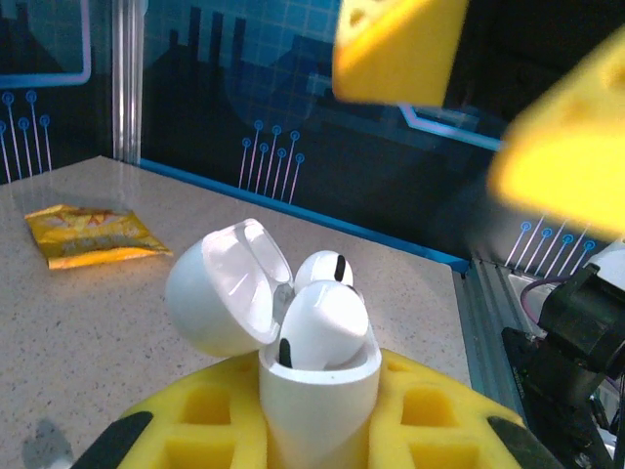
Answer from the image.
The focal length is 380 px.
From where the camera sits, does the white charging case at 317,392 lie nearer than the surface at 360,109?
yes
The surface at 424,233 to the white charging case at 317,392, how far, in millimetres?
693mm
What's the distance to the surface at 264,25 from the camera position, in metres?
0.646m
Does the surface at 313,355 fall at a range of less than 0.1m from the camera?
yes
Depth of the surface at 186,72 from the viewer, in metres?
0.711m
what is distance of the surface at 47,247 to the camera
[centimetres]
44.1cm
